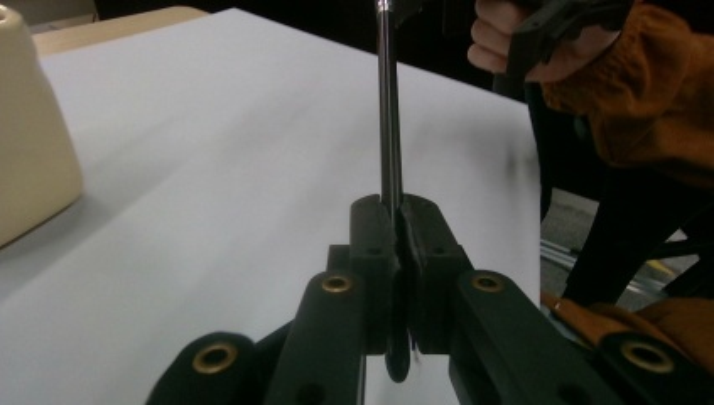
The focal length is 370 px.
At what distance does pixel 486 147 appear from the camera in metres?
0.399

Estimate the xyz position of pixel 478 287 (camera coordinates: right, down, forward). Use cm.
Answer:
(2.2, 1.6, 6.7)

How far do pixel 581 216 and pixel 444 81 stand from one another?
1.232 metres

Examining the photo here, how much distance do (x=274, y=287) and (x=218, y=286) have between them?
3.2 cm

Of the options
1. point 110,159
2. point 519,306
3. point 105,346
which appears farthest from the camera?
point 110,159

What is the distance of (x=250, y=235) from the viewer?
0.801ft

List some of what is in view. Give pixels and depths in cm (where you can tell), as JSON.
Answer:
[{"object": "cup", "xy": [32, 144], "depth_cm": 18.9}, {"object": "brush", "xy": [387, 108]}]

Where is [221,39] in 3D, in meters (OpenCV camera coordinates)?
(-0.178, -0.215, 0.481)

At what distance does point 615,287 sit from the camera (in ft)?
1.542

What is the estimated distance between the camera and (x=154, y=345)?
179 millimetres

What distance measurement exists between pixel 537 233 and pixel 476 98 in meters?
0.258

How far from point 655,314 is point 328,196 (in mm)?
356

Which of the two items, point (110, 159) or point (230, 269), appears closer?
point (230, 269)

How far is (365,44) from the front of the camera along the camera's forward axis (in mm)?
999

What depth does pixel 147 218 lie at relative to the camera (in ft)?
0.778

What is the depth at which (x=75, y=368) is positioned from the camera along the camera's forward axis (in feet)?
0.541

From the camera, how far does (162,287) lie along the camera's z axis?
20.3 cm

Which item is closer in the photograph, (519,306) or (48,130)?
(519,306)
